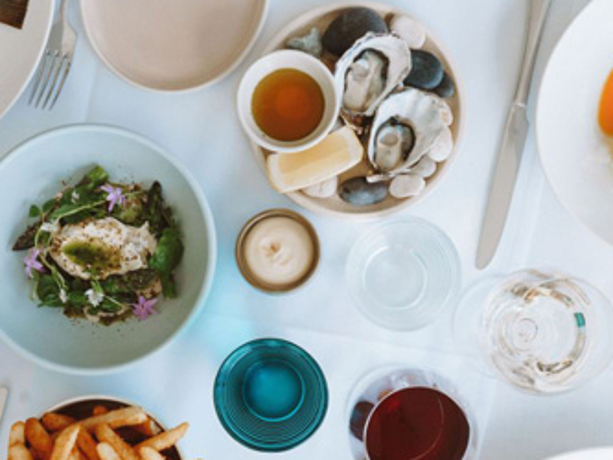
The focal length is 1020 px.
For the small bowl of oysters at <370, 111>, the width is 16.2 centimetres.
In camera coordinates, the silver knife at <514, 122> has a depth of 78.0 centimetres.
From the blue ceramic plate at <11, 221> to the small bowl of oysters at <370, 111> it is 28.1 centimetres.
